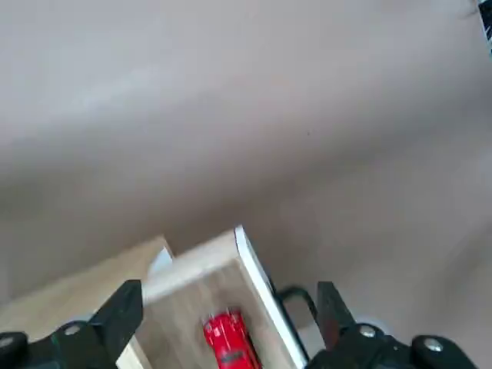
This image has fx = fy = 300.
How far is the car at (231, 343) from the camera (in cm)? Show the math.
Physical size: about 4.2 cm
Endpoints: (213, 351), (250, 336)
Size in the image = sqrt((250 - 213)^2 + (351 - 336)^2) = 40 px
Distance = focal length * physical size / size in the image = 300 * 4.2 / 40 = 31.5 cm
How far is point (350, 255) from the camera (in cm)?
47.3
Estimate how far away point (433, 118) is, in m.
0.45
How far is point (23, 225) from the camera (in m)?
0.44
